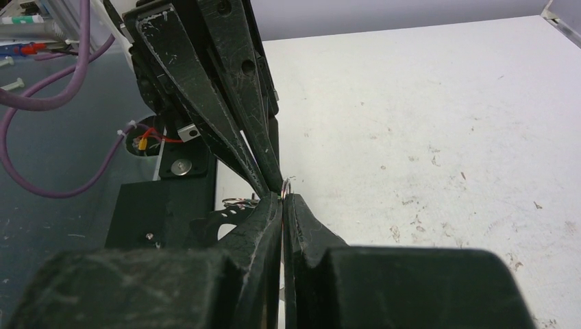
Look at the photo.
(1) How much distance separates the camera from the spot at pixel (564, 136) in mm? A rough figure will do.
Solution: 448 millimetres
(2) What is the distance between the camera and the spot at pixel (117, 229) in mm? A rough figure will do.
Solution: 384 millimetres
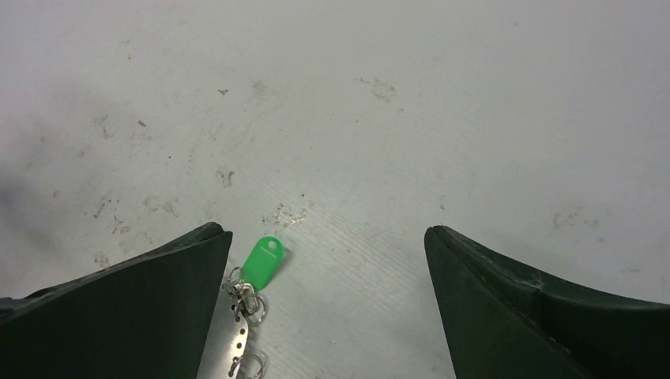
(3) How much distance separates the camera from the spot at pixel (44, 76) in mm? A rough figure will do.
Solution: 410 millimetres
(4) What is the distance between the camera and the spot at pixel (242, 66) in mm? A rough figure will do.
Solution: 352 millimetres
